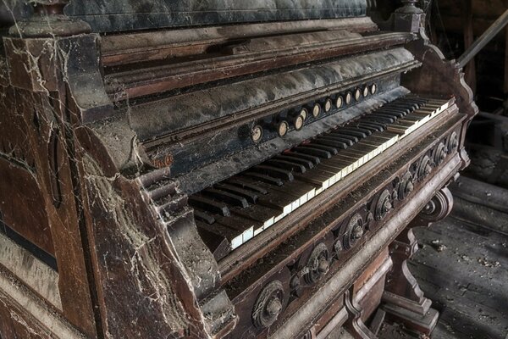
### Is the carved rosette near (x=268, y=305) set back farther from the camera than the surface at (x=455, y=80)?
no

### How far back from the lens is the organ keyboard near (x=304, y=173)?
134 cm

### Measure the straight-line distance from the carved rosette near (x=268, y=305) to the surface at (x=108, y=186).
35 cm

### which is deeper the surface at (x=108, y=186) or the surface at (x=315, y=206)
the surface at (x=315, y=206)

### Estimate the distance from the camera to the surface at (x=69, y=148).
103 cm

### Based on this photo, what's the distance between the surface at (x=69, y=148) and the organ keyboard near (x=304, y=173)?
48 cm

